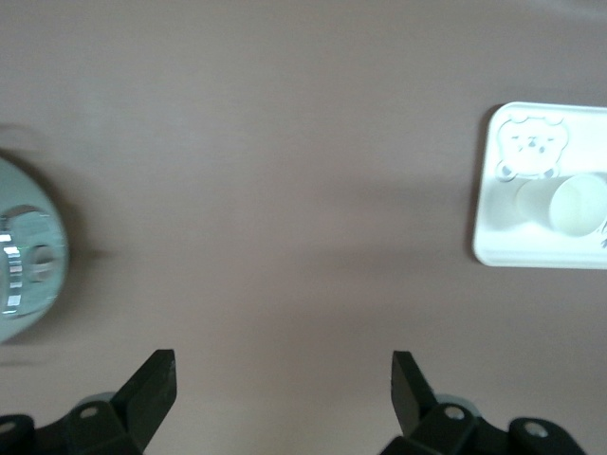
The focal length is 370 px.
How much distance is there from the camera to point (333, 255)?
1.672ft

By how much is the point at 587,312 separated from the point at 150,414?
646mm

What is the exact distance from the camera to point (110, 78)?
44.8 cm

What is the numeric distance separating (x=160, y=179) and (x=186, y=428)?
36.8cm

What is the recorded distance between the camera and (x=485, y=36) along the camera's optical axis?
470mm

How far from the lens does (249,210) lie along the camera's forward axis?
0.491 meters

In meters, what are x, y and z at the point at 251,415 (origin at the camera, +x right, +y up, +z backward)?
(-0.082, -0.275, -0.546)

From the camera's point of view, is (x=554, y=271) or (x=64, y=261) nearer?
(x=64, y=261)

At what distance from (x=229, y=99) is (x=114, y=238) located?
23.7 cm

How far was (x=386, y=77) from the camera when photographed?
0.471 m

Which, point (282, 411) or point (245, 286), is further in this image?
point (282, 411)

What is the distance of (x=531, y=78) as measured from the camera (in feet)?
1.588

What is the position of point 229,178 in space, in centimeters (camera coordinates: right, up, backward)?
(-10.0, 6.9, -48.1)

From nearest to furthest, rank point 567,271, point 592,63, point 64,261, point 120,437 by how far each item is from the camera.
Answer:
point 120,437, point 64,261, point 592,63, point 567,271

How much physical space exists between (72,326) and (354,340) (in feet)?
1.295

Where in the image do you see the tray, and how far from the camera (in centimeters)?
(531, 251), 52.6 centimeters

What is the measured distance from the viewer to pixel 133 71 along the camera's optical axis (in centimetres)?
44.9

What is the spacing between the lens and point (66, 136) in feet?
1.501
